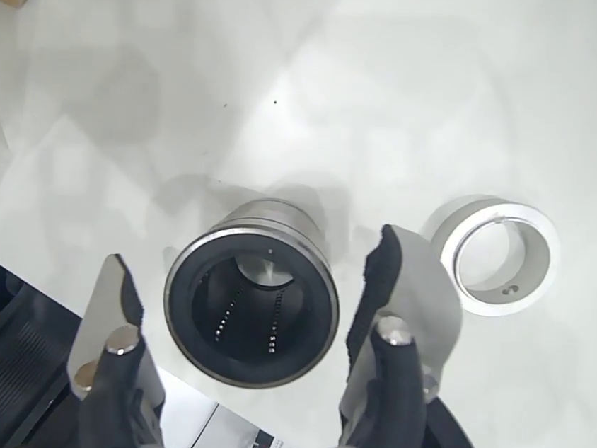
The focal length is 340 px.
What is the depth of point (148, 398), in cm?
8.5
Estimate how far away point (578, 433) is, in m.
0.162
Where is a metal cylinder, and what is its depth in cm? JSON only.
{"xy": [249, 296], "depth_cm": 14.4}
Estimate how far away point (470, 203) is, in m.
0.143
